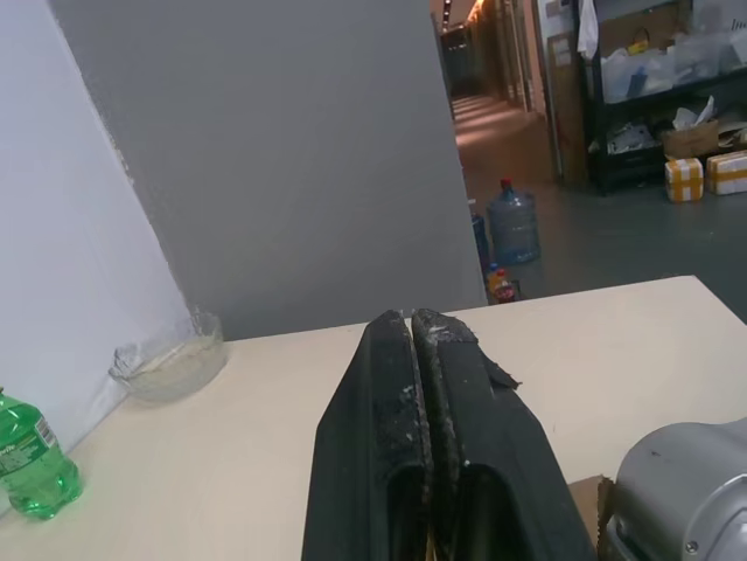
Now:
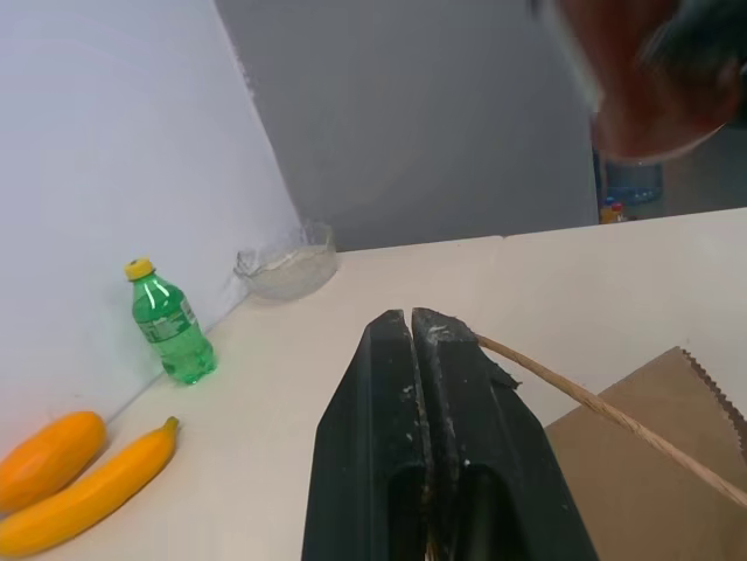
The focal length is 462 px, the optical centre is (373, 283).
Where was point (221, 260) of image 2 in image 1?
[93, 361]
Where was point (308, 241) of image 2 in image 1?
[196, 331]
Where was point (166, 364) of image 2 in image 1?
[14, 498]
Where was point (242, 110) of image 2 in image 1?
[119, 199]
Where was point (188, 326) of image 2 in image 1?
[44, 451]
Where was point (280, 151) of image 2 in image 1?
[163, 239]
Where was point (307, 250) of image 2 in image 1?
[194, 342]
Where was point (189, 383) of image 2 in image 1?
[45, 518]
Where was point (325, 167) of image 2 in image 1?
[212, 254]
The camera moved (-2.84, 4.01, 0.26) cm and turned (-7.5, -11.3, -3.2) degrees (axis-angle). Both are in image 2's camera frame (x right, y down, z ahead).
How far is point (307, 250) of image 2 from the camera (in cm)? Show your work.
Match in image 1: (194, 342)
Lens distortion: small
Corrected for the turn = (194, 342) rotated by (7.5, 11.3, 3.2) degrees = (292, 273)
Disparity in y = 273 − 250 = 23 px
Pixels from centre = 273 − 283 = -10 px
Depth = (focal length × move down − pixels from centre × move ahead) ÷ disparity = (462 × 4.01 − (-10) × 0.26) ÷ 23 = (1852.62 − (-2.6)) ÷ 23 = 1855.22 ÷ 23 = 80.7 cm
